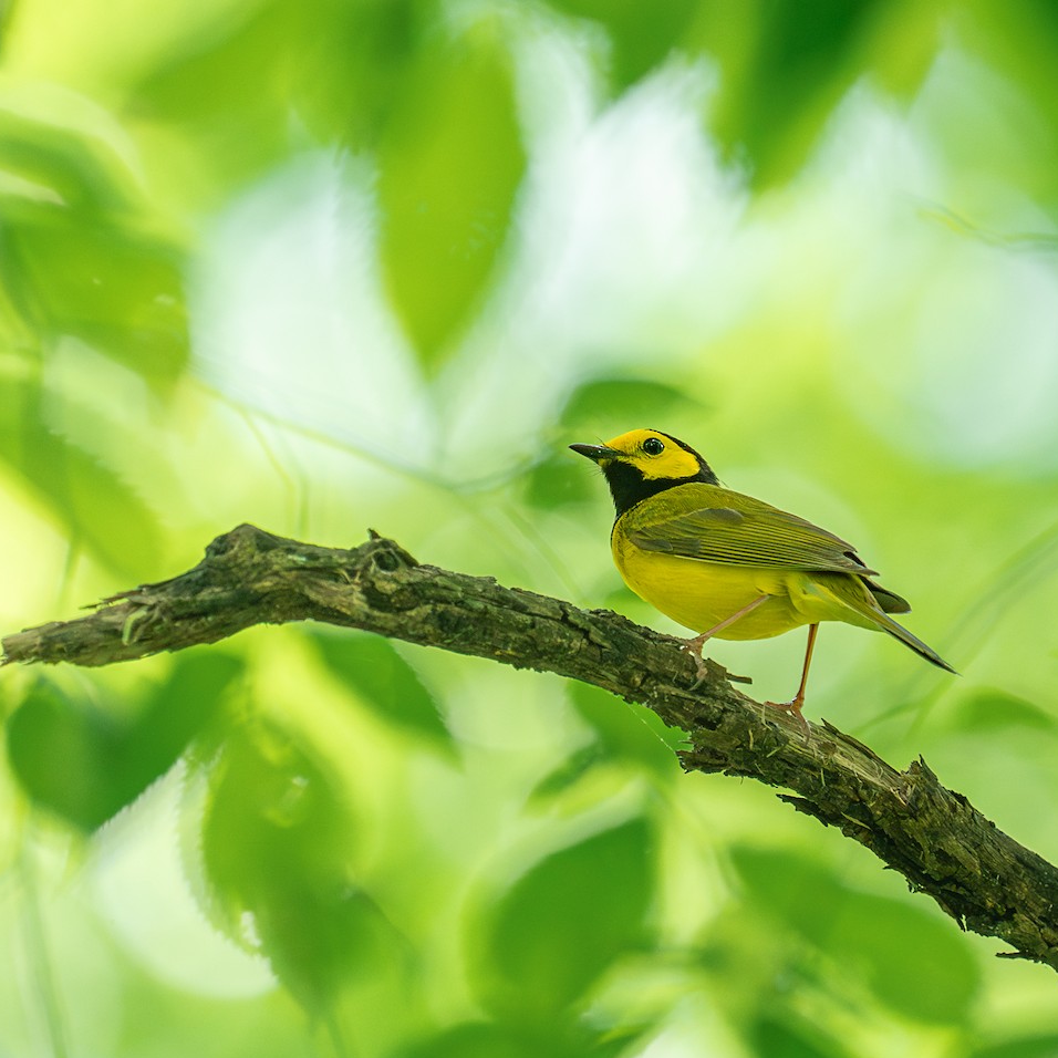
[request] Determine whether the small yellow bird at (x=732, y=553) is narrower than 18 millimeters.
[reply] no
